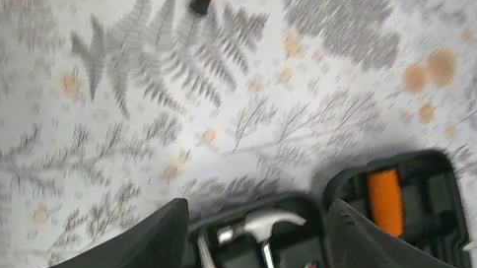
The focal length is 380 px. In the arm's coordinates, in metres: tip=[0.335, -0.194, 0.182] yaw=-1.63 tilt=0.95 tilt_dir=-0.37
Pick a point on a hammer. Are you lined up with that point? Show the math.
Hammer: pixel (258, 223)
Going straight down, the gripper lands at: (177, 186)
Offset right in the image ≈ 0.058 m
Offset up in the image ≈ -0.029 m
Image right, in the arm's axes = (cos(yaw), sin(yaw)) = (cos(-1.63), sin(-1.63)) = (-0.059, -0.998)
Image up, in the arm's axes = (-sin(yaw), cos(yaw)) = (0.998, -0.059)
Move = offset right × image right + offset up × image up = 0.058 × (-0.059, -0.998) + (-0.029) × (0.998, -0.059) = (-0.032, -0.056) m
New position = tip + move = (0.335, -0.194) + (-0.032, -0.056) = (0.303, -0.250) m
Length of the move = √((-0.032)² + (-0.056)²) = 0.064 m
Lined up (within 0.02 m)? 0.064 ≥ 0.02, so no
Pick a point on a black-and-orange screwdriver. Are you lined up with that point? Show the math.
Black-and-orange screwdriver: pixel (197, 4)
Going straight down, the gripper lands at: (177, 186)
Offset right in the image ≈ 0.012 m
Offset up in the image ≈ 0.142 m
Image right, in the arm's axes = (cos(yaw), sin(yaw)) = (cos(-1.63), sin(-1.63)) = (-0.059, -0.998)
Image up, in the arm's axes = (-sin(yaw), cos(yaw)) = (0.998, -0.059)
Move = offset right × image right + offset up × image up = 0.012 × (-0.059, -0.998) + 0.142 × (0.998, -0.059) = (0.141, -0.020) m
New position = tip + move = (0.335, -0.194) + (0.141, -0.020) = (0.476, -0.214) m
Length of the move = √(0.141² + (-0.020)²) = 0.142 m
Lined up (within 0.02 m)? 0.142 ≥ 0.02, so no
